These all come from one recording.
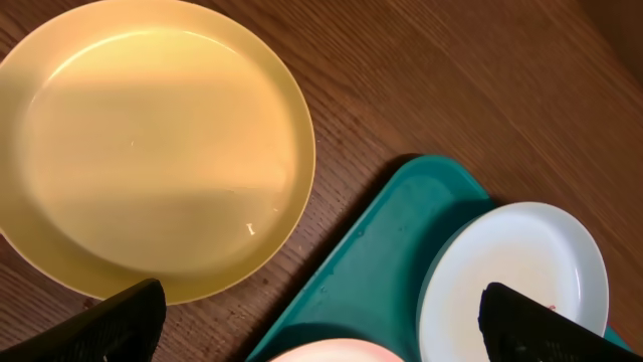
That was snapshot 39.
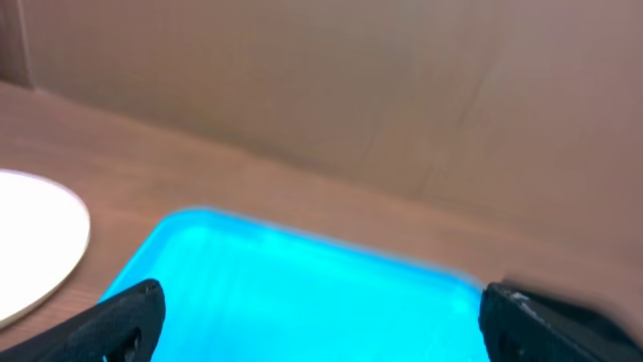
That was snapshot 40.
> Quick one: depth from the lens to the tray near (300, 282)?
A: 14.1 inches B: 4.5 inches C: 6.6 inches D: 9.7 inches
A
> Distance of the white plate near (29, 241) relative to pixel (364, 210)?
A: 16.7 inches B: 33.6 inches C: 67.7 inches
A
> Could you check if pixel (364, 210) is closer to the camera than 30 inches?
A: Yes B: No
A
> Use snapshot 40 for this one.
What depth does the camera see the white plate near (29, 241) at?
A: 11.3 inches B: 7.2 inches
A
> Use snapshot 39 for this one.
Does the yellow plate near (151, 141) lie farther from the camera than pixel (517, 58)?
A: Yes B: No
B
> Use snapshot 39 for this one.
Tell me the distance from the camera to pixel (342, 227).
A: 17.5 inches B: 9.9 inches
B
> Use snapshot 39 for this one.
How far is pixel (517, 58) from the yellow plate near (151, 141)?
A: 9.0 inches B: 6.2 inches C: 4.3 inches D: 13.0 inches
D
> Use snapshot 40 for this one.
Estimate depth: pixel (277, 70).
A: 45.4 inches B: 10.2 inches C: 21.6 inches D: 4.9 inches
C
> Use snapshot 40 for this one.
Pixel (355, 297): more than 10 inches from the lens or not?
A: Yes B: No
A
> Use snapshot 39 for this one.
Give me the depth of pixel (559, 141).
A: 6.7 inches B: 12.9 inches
B
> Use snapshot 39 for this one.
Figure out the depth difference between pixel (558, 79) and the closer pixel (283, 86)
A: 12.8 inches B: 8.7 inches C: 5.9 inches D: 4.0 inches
D
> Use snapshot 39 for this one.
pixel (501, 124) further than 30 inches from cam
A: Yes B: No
B
